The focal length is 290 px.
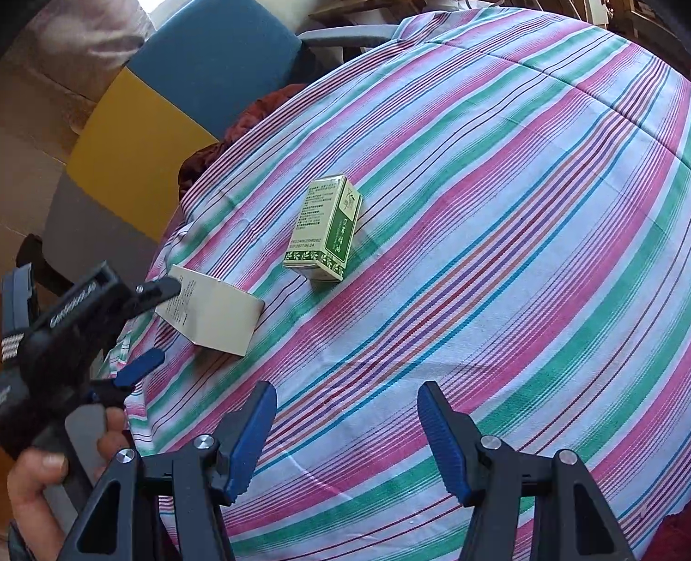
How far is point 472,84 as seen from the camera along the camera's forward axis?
0.205 metres

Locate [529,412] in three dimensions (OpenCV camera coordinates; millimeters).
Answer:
(90, 62, 106)

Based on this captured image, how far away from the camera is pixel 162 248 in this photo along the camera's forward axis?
39.1cm

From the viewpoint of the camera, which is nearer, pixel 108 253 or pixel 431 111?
pixel 431 111

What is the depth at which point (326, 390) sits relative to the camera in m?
0.169

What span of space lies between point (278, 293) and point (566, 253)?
20.4cm

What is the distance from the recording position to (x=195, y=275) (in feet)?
0.678

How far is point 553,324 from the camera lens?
115 millimetres

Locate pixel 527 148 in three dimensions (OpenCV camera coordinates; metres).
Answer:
(0.129, -0.099, 0.157)

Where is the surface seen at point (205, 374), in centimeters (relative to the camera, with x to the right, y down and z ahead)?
(-13.4, 8.6, 23.5)

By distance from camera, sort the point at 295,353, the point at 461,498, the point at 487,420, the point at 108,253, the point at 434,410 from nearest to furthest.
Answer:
the point at 461,498 → the point at 434,410 → the point at 487,420 → the point at 295,353 → the point at 108,253

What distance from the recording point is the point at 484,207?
6.32 inches

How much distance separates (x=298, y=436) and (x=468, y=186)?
0.202m

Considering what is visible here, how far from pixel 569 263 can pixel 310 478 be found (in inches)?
8.00

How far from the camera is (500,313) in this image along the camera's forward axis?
13.4 centimetres

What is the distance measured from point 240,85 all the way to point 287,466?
848 millimetres

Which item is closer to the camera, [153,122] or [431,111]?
[431,111]

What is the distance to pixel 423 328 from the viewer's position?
0.503 feet

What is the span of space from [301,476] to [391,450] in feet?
0.220

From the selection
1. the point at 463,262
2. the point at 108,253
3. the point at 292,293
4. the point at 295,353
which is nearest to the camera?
the point at 463,262

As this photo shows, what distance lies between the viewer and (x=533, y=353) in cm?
11.6

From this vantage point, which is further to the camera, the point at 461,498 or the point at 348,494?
the point at 348,494

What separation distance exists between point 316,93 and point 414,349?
34.5cm
